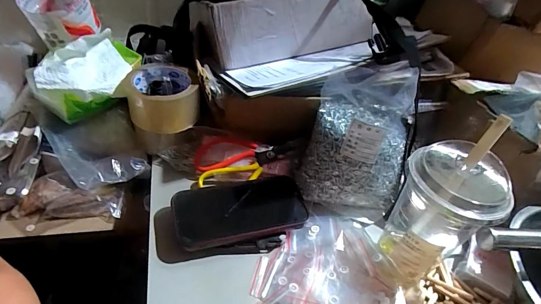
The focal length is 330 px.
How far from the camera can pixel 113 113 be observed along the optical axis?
488mm

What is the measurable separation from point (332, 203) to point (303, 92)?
156 millimetres

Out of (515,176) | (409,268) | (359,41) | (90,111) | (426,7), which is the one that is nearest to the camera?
(409,268)

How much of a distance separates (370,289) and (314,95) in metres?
0.25

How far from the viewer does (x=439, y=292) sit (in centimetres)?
38.8

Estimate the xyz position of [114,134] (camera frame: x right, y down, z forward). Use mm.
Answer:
(-229, -26, 485)

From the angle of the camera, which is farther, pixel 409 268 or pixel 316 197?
pixel 316 197

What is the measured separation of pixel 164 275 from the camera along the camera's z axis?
1.192 ft

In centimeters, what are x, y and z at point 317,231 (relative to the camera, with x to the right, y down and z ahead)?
(5.9, 10.0, 42.0)

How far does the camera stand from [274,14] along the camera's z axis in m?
0.46

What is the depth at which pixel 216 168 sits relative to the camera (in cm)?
46.7

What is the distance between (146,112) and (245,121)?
13.3cm

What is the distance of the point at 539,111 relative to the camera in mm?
378

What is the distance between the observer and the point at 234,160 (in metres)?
0.47

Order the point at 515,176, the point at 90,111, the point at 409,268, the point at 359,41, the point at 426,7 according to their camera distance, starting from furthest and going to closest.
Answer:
the point at 426,7 → the point at 359,41 → the point at 90,111 → the point at 515,176 → the point at 409,268

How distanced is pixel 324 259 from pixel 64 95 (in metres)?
0.38

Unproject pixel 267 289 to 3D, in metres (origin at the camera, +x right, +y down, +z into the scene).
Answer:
(-0.003, 0.151, 0.363)

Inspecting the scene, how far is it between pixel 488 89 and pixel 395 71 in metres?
0.12

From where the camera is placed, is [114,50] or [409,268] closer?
[409,268]

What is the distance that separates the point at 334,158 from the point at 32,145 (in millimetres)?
385

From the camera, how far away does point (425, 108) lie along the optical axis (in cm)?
47.4

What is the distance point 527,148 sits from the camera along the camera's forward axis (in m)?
0.40
